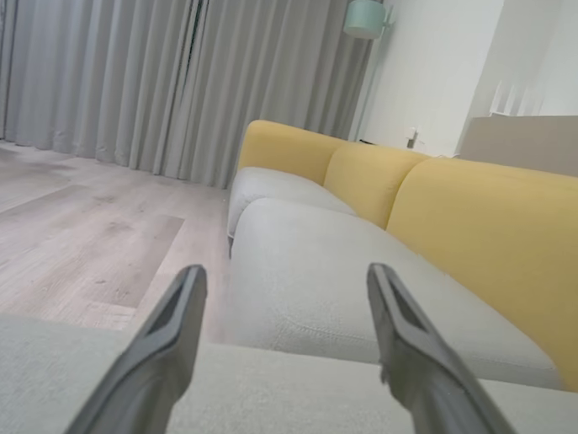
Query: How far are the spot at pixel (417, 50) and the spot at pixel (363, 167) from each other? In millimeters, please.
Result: Close to 1011 mm.
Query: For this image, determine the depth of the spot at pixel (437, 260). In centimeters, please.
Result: It's about 128.5 cm away.
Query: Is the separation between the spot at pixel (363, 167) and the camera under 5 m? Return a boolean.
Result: true
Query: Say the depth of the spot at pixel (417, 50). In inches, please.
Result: The camera is 104.3 in from the spot at pixel (417, 50).
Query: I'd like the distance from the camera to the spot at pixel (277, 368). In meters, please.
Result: It's 0.409 m away.
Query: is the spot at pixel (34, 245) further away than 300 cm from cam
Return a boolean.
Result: false
